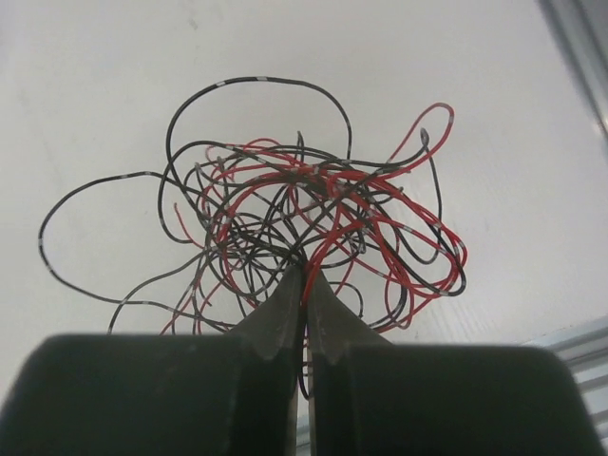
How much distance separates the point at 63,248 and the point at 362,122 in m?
0.377

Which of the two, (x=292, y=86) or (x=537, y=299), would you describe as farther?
(x=292, y=86)

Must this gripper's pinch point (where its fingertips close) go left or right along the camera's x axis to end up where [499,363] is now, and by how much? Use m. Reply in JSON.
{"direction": "right", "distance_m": 0.018}

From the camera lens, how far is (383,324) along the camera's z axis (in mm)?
377

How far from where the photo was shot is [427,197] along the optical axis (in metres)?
0.377

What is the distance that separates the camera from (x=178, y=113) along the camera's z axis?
16.53 inches

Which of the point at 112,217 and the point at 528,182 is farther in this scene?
the point at 112,217

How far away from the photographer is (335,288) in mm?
380

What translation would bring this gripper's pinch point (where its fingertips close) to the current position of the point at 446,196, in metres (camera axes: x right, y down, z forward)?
(0.142, -0.050, 0.227)

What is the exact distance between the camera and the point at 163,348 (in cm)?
3.3

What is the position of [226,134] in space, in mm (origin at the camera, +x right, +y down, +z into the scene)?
(-89, -104, 414)

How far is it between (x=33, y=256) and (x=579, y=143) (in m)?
0.614

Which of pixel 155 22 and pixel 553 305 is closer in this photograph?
pixel 553 305

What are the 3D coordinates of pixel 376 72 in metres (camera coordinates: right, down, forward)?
(0.074, -0.165, 0.395)

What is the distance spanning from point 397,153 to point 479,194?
9.1 cm

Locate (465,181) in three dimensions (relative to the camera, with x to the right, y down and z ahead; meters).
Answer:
(0.159, -0.046, 0.374)

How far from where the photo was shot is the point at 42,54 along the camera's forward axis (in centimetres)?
45.1

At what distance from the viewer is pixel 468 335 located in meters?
0.371

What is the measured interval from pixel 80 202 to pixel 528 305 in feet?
1.653

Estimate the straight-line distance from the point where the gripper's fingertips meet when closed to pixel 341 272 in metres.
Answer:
0.235

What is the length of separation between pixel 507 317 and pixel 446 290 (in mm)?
71

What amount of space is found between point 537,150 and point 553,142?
1.7cm

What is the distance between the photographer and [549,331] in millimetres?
362

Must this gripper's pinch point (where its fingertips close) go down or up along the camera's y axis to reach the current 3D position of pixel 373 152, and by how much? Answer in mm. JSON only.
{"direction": "up", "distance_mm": 96}

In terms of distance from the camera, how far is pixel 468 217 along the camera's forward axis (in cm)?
37.3
